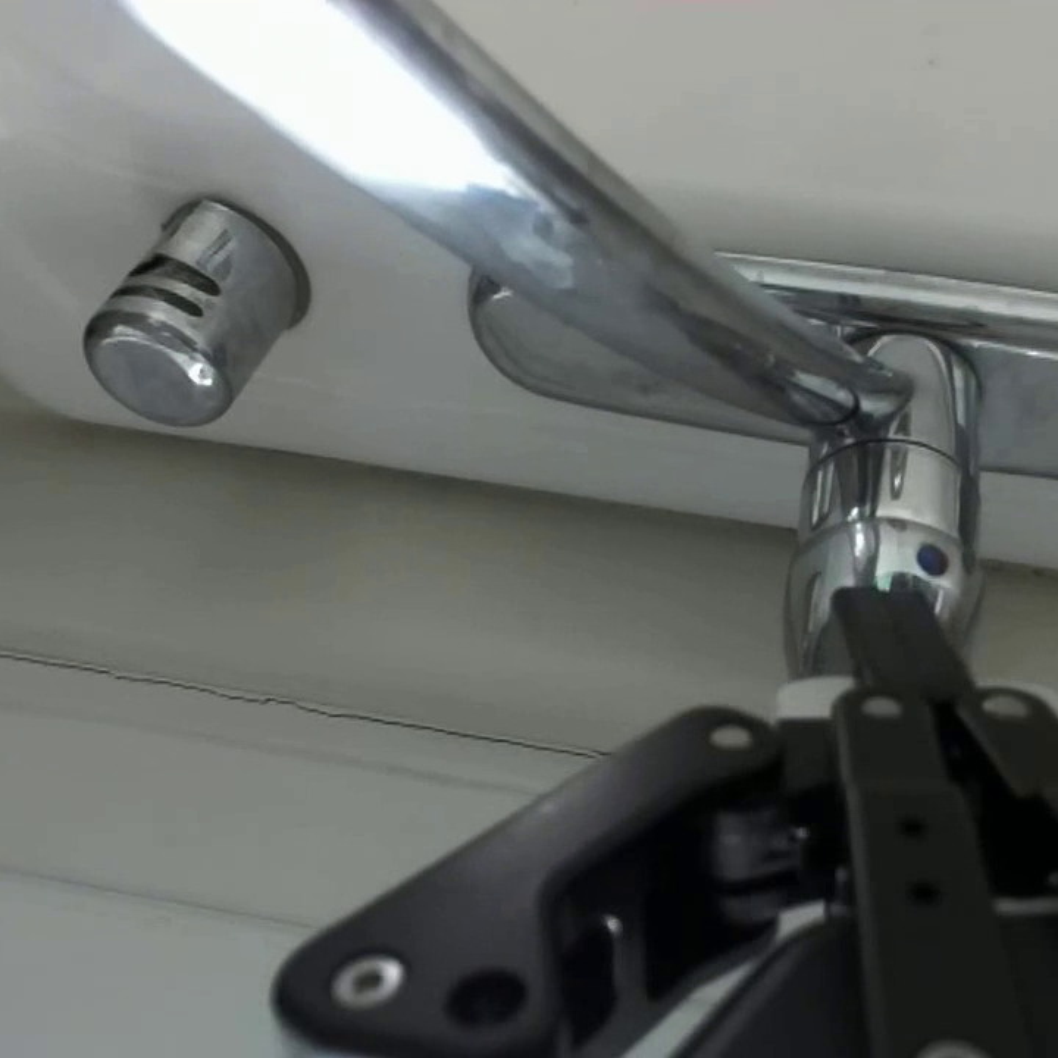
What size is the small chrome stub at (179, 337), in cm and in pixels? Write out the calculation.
Real size ≈ 6.8 cm
Edge pixels: (125, 407), (268, 225)
Size in pixels = sqrt((268 - 125)^2 + (407 - 225)^2) = 231 px
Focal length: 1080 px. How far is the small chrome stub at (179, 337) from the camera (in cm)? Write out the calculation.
Distance from the camera = focal length * real size / size in pixels = 1080 * 6.8 / 231 = 31.8 cm
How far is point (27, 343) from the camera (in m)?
0.37
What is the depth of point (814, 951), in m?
0.09
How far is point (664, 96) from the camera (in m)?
0.30
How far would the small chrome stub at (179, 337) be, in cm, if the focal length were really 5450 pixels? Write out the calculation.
Distance from the camera = focal length * real size / size in pixels = 5450 * 6.8 / 231 = 160.4 cm
